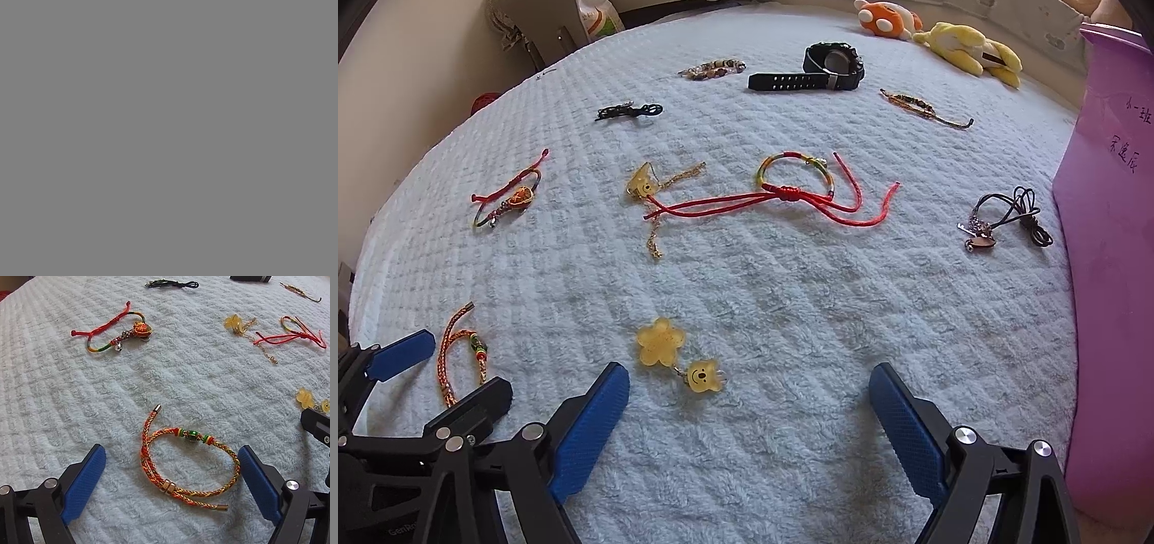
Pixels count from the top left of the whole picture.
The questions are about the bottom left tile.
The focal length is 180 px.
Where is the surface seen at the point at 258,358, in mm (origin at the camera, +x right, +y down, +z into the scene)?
(89, -48, 153)

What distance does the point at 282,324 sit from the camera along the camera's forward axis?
0.181 metres

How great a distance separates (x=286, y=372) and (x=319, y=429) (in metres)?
0.074

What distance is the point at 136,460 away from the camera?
11.4 cm

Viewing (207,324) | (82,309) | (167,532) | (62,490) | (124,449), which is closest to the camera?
(62,490)

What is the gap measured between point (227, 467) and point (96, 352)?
15.2 cm

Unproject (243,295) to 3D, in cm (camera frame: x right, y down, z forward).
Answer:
(11.8, -17.2, 21.8)

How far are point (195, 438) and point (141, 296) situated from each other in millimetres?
210

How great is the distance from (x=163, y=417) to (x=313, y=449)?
0.122m

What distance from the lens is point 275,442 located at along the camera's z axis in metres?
0.114

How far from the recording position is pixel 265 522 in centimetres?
8.7

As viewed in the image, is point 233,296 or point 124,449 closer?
point 124,449

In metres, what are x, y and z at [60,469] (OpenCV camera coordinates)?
(-0.074, 0.043, 0.110)

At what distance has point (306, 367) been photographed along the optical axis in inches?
5.80

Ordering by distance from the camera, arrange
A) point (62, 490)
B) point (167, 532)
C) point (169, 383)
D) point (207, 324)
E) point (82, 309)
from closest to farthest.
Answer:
point (62, 490)
point (167, 532)
point (169, 383)
point (207, 324)
point (82, 309)

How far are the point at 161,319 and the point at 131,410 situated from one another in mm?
116

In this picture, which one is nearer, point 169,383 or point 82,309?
point 169,383

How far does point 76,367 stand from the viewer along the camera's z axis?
155 millimetres

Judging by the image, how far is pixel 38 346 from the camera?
180 mm

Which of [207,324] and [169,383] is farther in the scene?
[207,324]

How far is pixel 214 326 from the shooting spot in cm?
17.8

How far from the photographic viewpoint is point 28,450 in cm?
11.6

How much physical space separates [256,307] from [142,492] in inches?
10.00
